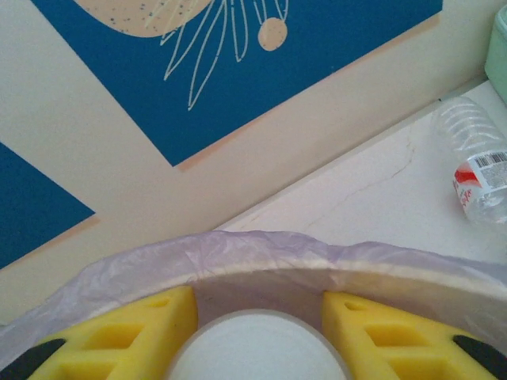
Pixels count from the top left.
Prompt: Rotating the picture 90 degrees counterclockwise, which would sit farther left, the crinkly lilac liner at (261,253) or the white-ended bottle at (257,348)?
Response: The crinkly lilac liner.

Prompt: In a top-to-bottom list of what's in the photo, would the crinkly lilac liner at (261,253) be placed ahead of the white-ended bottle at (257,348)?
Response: Yes.

